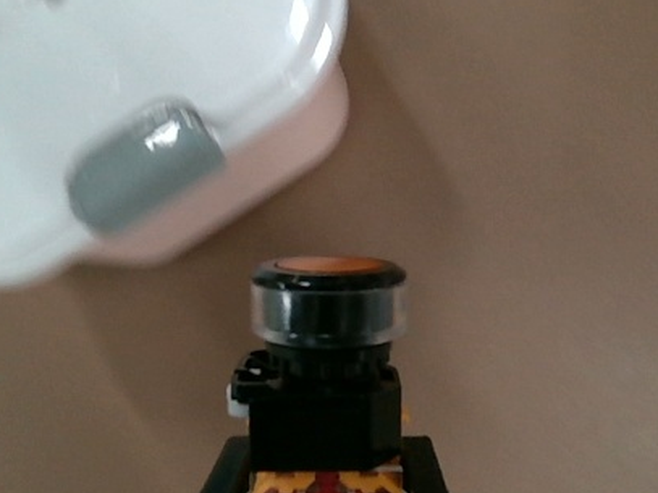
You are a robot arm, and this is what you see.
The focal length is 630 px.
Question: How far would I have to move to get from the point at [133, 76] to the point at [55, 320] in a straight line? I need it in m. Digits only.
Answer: 0.226

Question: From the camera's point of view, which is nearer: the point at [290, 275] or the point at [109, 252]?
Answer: point at [290, 275]

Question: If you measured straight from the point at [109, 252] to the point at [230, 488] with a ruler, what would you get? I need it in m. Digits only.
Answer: 0.248

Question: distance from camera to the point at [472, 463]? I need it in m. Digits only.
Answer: 0.356

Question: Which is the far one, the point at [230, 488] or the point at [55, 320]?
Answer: point at [55, 320]

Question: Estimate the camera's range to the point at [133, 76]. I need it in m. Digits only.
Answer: 0.274

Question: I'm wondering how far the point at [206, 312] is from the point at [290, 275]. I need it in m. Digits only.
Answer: 0.286

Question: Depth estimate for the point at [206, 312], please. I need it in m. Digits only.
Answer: 0.409

